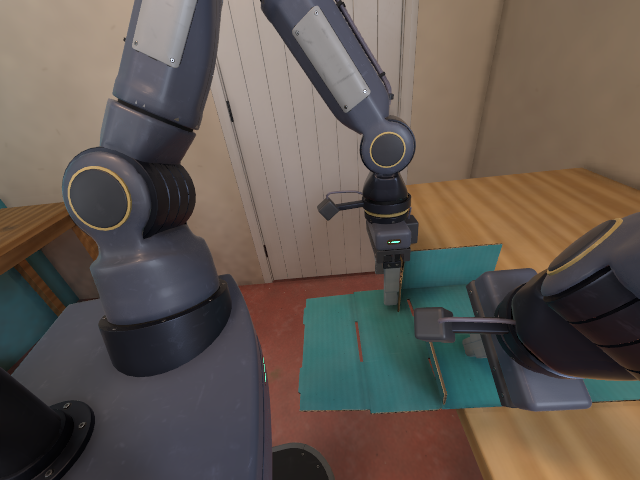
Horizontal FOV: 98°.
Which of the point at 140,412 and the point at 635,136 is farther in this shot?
the point at 635,136

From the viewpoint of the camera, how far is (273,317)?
5.224ft

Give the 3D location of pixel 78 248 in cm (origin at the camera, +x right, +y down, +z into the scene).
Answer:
(-147.1, 5.2, 169.0)

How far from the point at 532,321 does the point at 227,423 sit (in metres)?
0.27

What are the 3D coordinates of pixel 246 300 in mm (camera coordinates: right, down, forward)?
(-459, 378, 1734)

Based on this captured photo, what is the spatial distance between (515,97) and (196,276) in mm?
1302

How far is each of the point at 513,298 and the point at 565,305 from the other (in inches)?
2.53

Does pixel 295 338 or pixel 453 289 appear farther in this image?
pixel 295 338

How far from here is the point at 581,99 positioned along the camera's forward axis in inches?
31.43

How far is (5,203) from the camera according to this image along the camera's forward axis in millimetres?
1526

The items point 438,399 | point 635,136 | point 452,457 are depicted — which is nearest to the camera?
point 438,399

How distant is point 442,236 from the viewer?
1.945ft

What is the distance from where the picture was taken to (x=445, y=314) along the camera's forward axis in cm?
20.6

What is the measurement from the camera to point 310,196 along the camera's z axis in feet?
5.04

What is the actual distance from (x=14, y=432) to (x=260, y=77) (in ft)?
4.37

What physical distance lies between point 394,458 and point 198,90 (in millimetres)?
1220

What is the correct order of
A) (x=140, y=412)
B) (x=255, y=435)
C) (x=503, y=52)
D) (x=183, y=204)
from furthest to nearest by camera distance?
(x=503, y=52)
(x=183, y=204)
(x=140, y=412)
(x=255, y=435)

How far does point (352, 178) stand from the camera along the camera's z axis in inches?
58.35

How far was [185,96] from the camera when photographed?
0.30 m

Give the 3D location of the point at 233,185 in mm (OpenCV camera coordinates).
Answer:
(-462, -291, 1481)

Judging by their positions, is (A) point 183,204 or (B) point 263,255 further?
(B) point 263,255

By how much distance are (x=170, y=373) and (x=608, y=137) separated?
3.629ft

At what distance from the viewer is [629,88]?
67.2cm
